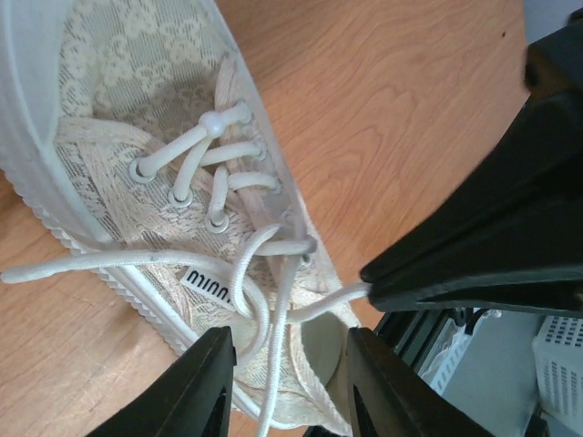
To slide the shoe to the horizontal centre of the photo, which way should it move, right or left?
Right.
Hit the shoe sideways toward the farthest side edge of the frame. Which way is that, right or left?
Right.
